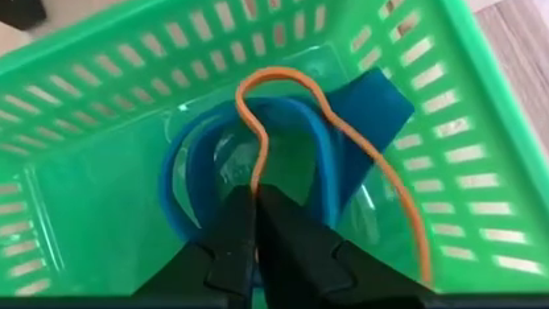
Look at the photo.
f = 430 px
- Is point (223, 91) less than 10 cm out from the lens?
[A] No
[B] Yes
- A
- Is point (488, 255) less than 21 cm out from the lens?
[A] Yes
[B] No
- A
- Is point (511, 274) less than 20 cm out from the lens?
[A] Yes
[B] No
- A
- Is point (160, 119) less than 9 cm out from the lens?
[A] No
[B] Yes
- A
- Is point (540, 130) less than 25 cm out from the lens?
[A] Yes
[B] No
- A
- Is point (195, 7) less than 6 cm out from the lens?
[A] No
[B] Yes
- A
